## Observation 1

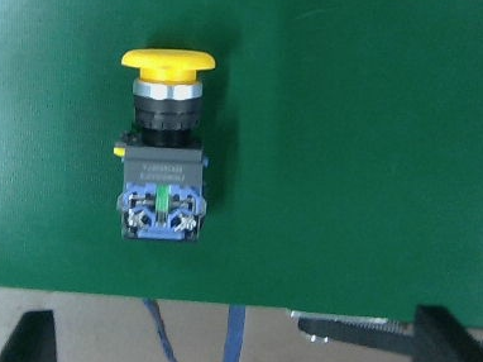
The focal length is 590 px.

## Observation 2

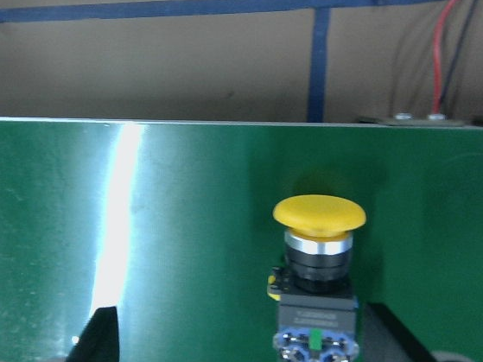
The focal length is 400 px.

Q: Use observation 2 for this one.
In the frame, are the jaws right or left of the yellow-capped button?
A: left
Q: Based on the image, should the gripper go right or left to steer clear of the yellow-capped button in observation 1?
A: right
